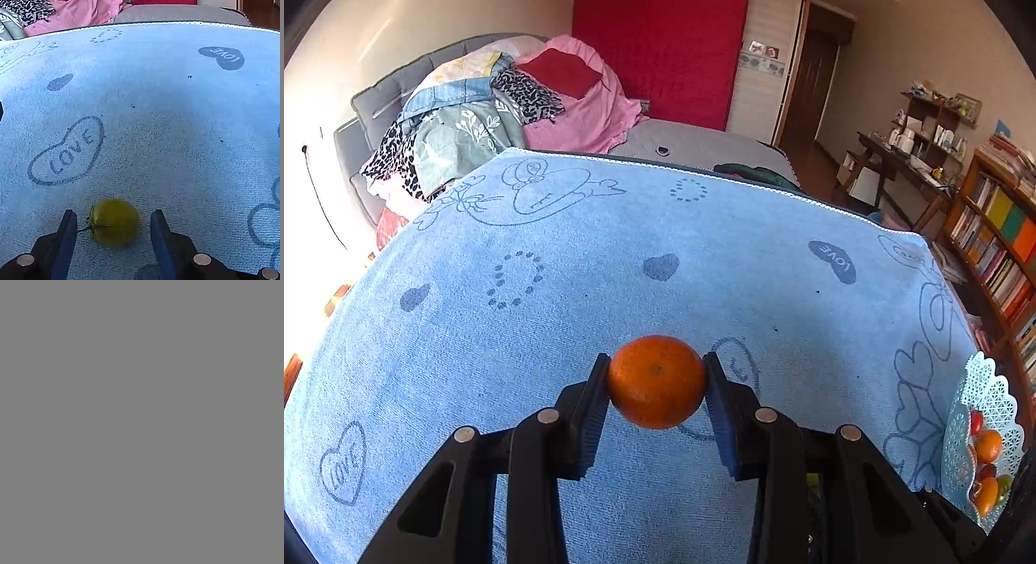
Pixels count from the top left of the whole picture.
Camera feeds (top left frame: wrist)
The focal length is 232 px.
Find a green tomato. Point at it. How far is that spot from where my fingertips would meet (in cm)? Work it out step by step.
Where the fingertips would meet: pixel (113, 222), depth ≈ 12.9 cm
Green tomato: pixel (114, 223), depth ≈ 12.3 cm
Ahead = object depth − fingertip depth = 12.3 − 12.9 = -0.6 cm
Right of the fingertips ≈ 0.1 cm
Down from the fingertips ≈ -0.1 cm
Distance = √(ahead² + right² + down²) = √((-0.6)² + 0.1² + (-0.1)²) = 0.6 cm
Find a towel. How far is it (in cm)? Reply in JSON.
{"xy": [171, 138], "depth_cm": 18.5}
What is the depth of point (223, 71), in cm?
23.4
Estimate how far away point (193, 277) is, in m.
0.07
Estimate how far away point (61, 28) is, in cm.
112.6
